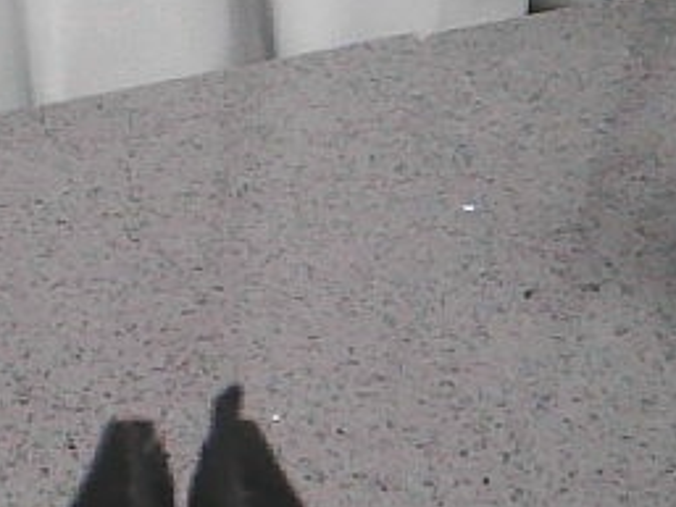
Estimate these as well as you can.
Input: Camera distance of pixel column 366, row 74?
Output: about 0.569 metres
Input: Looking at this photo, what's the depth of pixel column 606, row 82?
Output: about 0.577 metres
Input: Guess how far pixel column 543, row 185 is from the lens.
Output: about 0.517 metres
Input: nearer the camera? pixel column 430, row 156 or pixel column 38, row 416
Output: pixel column 38, row 416
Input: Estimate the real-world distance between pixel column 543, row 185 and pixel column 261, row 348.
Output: about 0.145 metres
